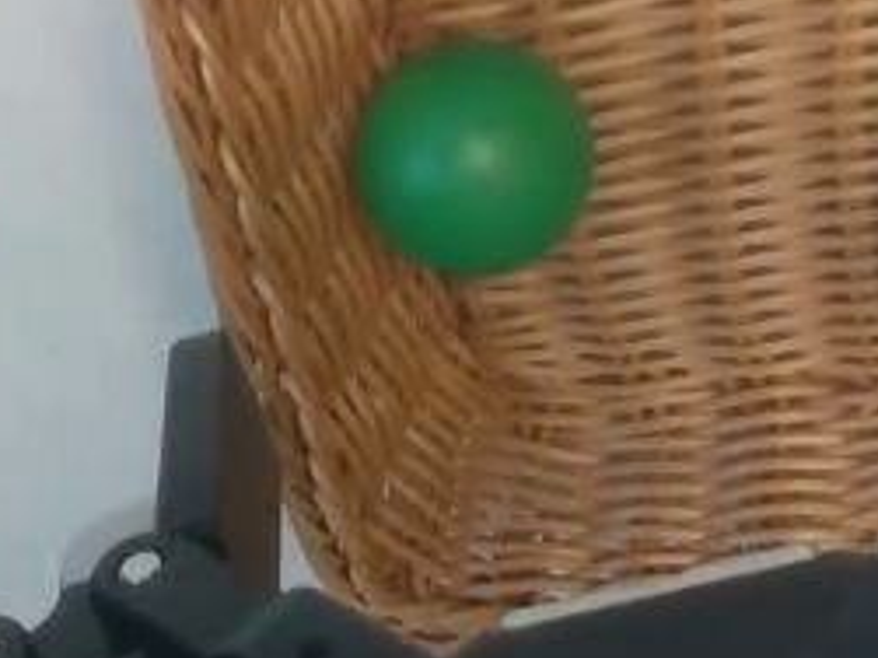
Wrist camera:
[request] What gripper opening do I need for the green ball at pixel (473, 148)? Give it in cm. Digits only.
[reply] 4.5
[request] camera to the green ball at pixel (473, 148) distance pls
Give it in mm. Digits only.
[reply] 394
